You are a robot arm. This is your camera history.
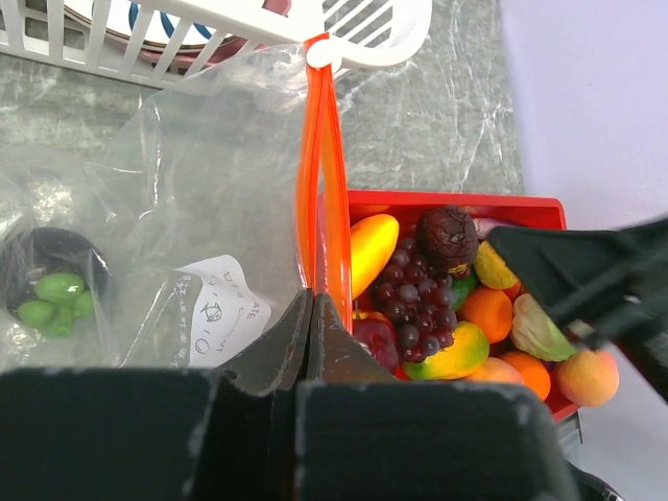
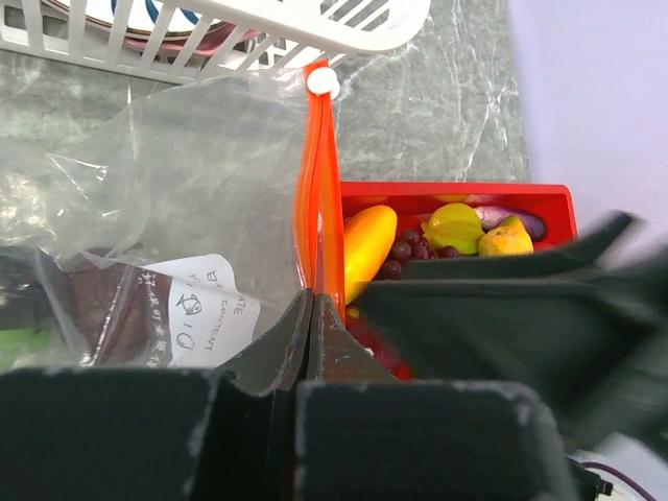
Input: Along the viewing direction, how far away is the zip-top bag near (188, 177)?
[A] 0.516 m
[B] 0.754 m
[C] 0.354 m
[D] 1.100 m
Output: C
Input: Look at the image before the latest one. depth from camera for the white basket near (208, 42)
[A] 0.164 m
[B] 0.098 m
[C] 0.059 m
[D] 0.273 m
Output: D
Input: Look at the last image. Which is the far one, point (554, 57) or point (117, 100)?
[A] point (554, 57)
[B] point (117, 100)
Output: A
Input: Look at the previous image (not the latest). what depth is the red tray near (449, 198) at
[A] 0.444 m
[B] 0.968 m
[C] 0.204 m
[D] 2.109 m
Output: A
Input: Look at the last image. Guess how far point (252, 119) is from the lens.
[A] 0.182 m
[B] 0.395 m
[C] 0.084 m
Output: B
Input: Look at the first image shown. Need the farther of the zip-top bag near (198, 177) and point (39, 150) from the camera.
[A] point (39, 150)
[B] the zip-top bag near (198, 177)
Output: B
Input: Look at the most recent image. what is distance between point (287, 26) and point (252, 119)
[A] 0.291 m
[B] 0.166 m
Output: B
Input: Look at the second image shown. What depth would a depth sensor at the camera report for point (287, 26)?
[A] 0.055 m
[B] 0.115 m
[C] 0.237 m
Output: C
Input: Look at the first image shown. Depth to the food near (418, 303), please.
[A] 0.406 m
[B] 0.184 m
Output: A
